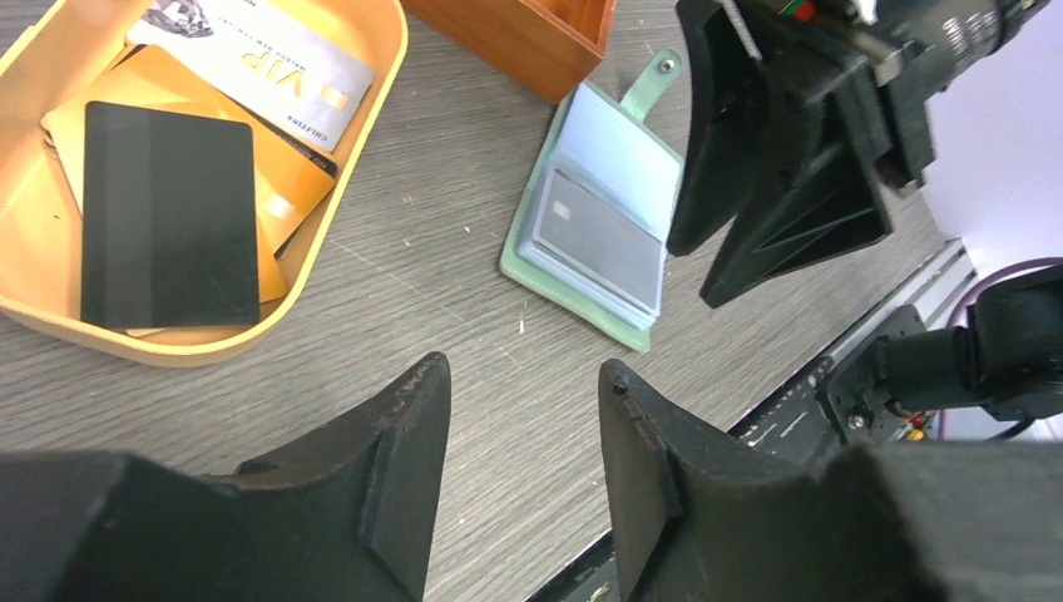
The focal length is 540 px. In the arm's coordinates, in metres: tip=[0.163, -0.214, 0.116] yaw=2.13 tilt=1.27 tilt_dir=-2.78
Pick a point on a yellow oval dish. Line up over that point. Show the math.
Yellow oval dish: pixel (45, 72)
Spot straight below the gripper: (394, 417)
Error right in the image ≈ -0.137 m
Error up in the image ≈ 0.098 m
Image right, in the arm's axes = (cos(yaw), sin(yaw)) = (cos(2.13), sin(2.13)) = (-0.531, 0.848)
Image up, in the arm's axes = (-sin(yaw), cos(yaw)) = (-0.848, -0.531)
Move = error right * image right + error up * image up = -0.137 * (-0.531, 0.848) + 0.098 * (-0.848, -0.531) = (-0.010, -0.168) m
Goal = tip + move = (0.163, -0.214) + (-0.010, -0.168) = (0.153, -0.382) m
Length of the move = sqrt((-0.010)^2 + (-0.168)^2) = 0.168 m
Lined up already (within 0.02 m)? 0.168 >= 0.02, so no
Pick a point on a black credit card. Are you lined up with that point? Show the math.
Black credit card: pixel (167, 212)
Spot straight below the gripper: (394, 417)
Error right in the image ≈ -0.097 m
Error up in the image ≈ 0.065 m
Image right, in the arm's axes = (cos(yaw), sin(yaw)) = (cos(2.13), sin(2.13)) = (-0.531, 0.848)
Image up, in the arm's axes = (-sin(yaw), cos(yaw)) = (-0.848, -0.531)
Move = error right * image right + error up * image up = -0.097 * (-0.531, 0.848) + 0.065 * (-0.848, -0.531) = (-0.004, -0.117) m
Goal = tip + move = (0.163, -0.214) + (-0.004, -0.117) = (0.159, -0.331) m
Length of the move = sqrt((-0.004)^2 + (-0.117)^2) = 0.117 m
Lined up (within 0.02 m)? 0.117 >= 0.02, so no
